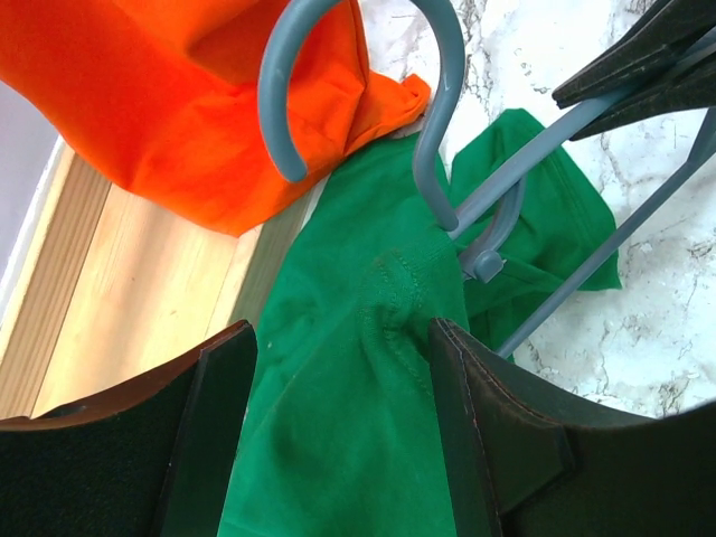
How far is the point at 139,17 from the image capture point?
0.203 metres

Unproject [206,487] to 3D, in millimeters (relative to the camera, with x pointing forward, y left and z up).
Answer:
(101, 36, -50)

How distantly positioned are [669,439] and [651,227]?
0.960 feet

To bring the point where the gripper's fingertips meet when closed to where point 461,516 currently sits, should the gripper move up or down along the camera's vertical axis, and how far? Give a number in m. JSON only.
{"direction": "down", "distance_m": 0.041}

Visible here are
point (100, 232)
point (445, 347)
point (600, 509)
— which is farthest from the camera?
point (100, 232)

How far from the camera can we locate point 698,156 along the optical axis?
0.680ft

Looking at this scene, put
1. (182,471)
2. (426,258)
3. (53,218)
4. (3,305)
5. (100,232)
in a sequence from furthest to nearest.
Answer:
(3,305), (100,232), (53,218), (426,258), (182,471)

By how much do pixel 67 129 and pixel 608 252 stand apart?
385mm

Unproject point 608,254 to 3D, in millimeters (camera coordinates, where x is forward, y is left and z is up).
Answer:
(220, -124, 10)

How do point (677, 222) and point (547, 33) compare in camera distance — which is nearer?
point (677, 222)

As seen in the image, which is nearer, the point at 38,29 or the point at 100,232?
the point at 38,29

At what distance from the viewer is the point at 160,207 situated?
418 mm

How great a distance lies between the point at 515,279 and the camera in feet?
0.853

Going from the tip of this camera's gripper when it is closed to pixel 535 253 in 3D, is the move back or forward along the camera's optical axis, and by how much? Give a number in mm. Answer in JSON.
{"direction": "forward", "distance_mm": 132}

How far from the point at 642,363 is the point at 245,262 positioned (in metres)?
0.276

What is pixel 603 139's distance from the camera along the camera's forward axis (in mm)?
296

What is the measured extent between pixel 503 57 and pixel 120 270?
39.0 cm

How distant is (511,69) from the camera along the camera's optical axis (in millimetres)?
323

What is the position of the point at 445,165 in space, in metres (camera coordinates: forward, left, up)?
(0.332, -0.063, 0.083)

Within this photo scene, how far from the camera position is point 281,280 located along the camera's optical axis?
0.335 meters

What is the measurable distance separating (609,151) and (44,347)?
52.9 centimetres

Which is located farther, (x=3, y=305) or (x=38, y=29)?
(x=3, y=305)

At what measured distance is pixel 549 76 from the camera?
31.3 cm

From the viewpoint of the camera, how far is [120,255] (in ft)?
1.404

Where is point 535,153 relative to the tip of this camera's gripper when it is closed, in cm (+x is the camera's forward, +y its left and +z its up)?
(0.2, -6.7, 6.0)

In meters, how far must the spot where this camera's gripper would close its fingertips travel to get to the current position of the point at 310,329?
0.197

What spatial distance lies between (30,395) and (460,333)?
1.609 feet
